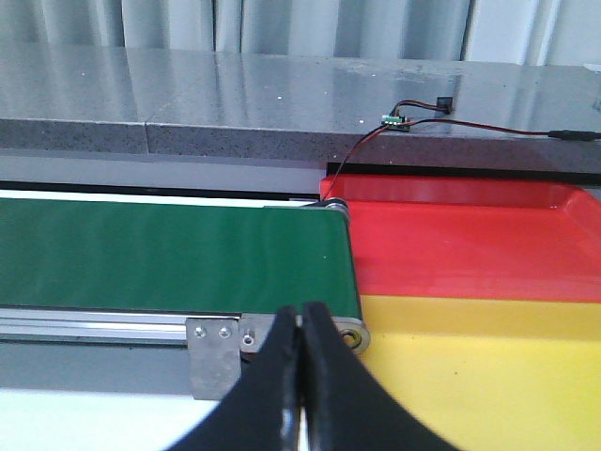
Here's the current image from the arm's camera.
Operator: So to get the red tray at pixel (430,237) to the yellow tray at pixel (500,375), are we moving it closer to the camera or farther from the camera?
Robot: closer
Operator: Which way does the red tray at pixel (430,237) have to go in the picture to reach the yellow tray at pixel (500,375)? Up or down?
Robot: down
Operator: Would moving the gripper to the right take it toward the yellow tray at pixel (500,375)?
Robot: yes
Operator: Which way must the red tray at pixel (430,237) move to be centred horizontally in the photo, right or left?
Robot: left
